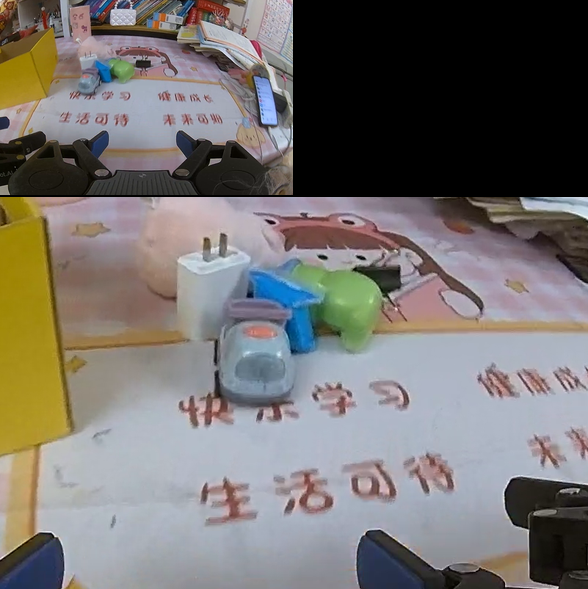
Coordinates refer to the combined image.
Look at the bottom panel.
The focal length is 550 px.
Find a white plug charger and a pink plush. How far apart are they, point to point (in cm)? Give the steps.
White plug charger: pixel (210, 290), depth ≈ 32.5 cm
Pink plush: pixel (173, 239), depth ≈ 33.5 cm
Offset across the image ≈ 4.3 cm
Depth offset = 33.5 − 32.5 = 1.0 cm
Total distance = √(offset across the image² + depth offset²) = √(4.3² + 1.0²) = 4.4 cm
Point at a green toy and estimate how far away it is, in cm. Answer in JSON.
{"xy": [345, 301], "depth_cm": 33.1}
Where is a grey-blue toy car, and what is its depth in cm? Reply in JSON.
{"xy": [254, 360], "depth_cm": 28.1}
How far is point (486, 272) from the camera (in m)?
0.471
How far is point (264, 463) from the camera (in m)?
0.270
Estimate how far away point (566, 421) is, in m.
0.309
